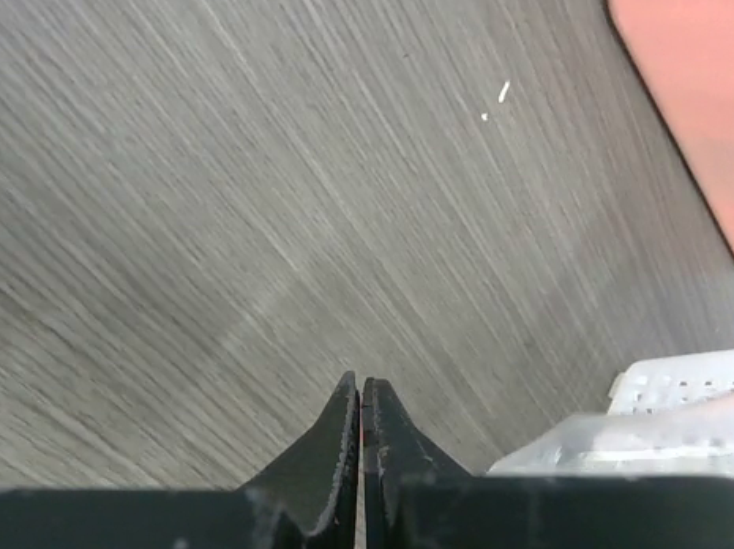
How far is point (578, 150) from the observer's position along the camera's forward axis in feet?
1.050

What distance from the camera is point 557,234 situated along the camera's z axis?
1.032 ft

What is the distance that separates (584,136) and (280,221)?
188 mm

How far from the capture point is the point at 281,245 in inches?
8.38

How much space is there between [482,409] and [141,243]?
0.174m

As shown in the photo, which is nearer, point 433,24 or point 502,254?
point 433,24

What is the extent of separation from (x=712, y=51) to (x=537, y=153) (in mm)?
101

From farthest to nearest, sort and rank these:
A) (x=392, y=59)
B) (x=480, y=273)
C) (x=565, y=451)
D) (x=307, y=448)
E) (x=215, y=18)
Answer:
(x=565, y=451) → (x=480, y=273) → (x=392, y=59) → (x=215, y=18) → (x=307, y=448)

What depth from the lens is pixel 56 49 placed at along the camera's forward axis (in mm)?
166

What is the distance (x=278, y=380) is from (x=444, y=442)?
93mm

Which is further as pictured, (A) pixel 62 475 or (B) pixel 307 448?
(A) pixel 62 475

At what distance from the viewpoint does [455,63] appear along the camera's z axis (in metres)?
0.260

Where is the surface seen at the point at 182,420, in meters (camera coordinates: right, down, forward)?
(-0.058, 0.046, 0.193)

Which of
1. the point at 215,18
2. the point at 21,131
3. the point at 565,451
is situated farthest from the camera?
the point at 565,451

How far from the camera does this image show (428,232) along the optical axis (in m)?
0.256

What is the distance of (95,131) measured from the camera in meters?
0.173

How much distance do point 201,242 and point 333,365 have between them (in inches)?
2.70

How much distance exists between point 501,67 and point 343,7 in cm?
8.7

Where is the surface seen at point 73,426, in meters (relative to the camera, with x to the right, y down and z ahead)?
(-0.083, 0.043, 0.173)

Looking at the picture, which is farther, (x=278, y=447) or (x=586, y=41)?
(x=586, y=41)

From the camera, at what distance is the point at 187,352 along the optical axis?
19.3 cm

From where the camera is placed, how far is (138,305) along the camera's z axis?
18.3cm

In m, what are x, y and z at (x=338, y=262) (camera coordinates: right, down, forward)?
(-0.010, -0.004, 0.228)
